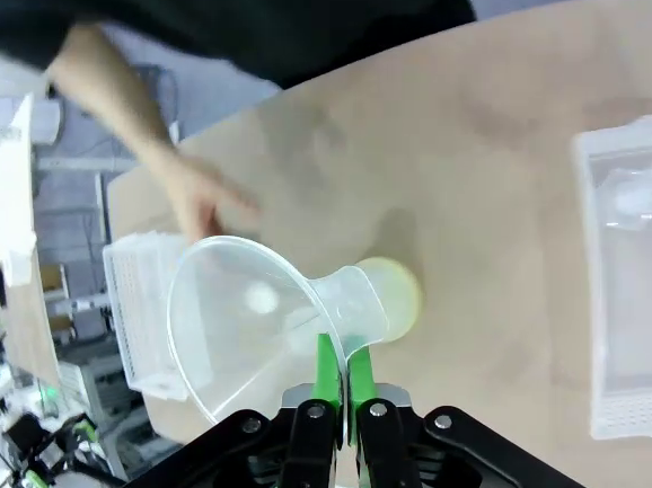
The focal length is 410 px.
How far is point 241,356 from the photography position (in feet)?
0.644

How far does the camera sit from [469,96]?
42.8cm

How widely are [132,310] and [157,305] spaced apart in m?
0.072

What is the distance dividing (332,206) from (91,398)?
4.887 feet

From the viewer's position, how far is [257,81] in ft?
5.687

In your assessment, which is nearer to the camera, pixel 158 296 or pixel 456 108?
pixel 456 108

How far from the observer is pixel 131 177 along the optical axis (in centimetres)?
80.2

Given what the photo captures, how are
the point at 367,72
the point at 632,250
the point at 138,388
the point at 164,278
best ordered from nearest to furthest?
the point at 632,250, the point at 367,72, the point at 164,278, the point at 138,388

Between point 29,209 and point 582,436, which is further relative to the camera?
point 29,209

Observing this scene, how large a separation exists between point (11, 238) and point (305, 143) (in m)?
1.661

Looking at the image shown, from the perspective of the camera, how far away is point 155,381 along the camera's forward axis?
732 millimetres

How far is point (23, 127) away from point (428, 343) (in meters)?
1.702

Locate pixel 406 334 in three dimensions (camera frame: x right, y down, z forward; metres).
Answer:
(0.099, 0.111, 0.491)

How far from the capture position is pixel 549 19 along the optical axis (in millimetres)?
366

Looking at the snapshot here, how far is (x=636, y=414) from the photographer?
0.996ft

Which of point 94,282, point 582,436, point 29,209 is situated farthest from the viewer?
point 94,282

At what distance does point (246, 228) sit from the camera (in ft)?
2.046

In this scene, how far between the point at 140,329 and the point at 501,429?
2.330 ft

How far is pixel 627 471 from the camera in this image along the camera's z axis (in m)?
0.334

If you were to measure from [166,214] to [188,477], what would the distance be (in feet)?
2.347

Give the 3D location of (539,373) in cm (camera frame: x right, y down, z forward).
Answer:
(24.0, 14.5, 40.2)

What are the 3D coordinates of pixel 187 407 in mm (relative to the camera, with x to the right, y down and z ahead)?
(-281, 330, 756)
